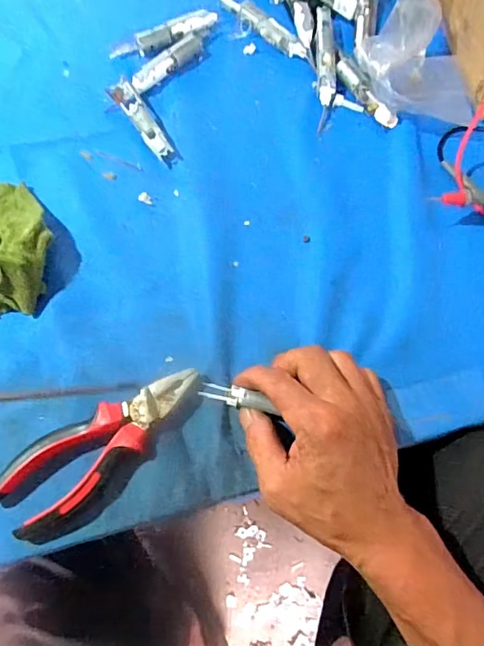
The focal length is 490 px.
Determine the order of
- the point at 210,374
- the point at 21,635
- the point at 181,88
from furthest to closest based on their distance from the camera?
the point at 181,88, the point at 21,635, the point at 210,374

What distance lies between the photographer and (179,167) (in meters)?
0.449

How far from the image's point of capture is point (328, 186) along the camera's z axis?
0.446 m

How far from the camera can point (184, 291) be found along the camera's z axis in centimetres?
40.1

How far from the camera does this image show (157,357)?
380mm

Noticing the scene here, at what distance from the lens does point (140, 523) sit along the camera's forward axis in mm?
339

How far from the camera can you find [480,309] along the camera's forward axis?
397 millimetres

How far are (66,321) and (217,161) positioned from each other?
0.656 ft

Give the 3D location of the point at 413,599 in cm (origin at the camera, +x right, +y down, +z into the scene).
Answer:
(9.9, 15.9, 27.7)

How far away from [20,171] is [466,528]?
476 millimetres

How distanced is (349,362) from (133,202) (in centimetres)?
23.9

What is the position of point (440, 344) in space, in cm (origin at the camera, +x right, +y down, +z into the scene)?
(15.6, 1.7, 38.3)

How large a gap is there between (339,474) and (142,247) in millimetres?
249

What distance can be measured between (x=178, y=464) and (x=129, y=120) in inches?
12.76

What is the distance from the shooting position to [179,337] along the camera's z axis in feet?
1.268

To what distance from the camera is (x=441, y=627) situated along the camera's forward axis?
273 mm

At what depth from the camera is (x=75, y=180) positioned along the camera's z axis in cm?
45.1

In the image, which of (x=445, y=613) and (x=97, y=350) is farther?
(x=97, y=350)

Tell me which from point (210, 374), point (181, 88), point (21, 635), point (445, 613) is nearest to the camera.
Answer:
point (445, 613)

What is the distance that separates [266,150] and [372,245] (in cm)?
14.0

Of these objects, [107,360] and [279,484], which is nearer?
[279,484]

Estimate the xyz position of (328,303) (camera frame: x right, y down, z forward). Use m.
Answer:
(0.071, -0.016, 0.399)

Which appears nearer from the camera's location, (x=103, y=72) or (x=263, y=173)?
(x=263, y=173)
